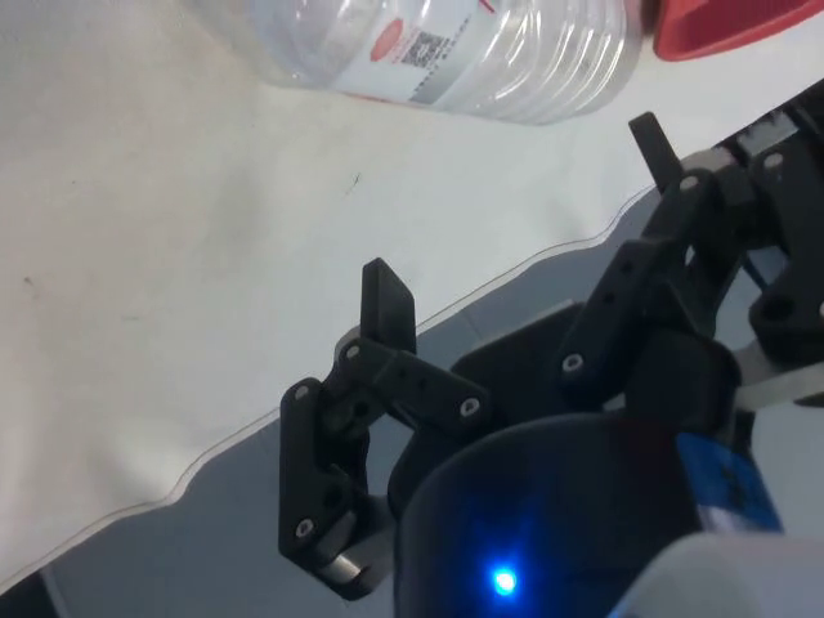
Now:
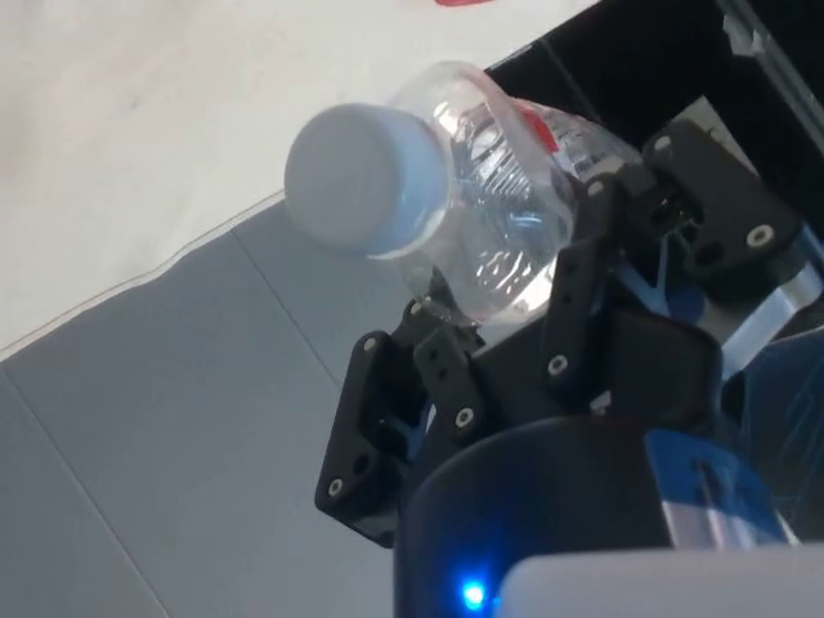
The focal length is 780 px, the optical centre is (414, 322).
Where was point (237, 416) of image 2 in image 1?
hidden
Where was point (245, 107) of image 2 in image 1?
[464, 184]
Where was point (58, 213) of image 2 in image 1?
[293, 289]
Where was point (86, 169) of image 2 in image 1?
[316, 246]
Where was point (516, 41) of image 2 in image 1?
[763, 108]
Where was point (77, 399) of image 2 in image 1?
hidden
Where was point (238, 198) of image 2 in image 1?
[464, 280]
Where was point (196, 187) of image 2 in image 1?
[421, 267]
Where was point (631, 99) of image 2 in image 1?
out of view
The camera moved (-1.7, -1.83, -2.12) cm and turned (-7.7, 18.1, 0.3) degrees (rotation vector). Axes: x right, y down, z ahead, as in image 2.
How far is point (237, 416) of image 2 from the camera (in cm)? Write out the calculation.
Same point in image 1: hidden, so can't triangulate
Estimated depth ≈ 114.3 cm
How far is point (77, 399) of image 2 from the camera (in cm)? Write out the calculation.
Same point in image 1: hidden, so can't triangulate
Estimated depth ≈ 113.6 cm
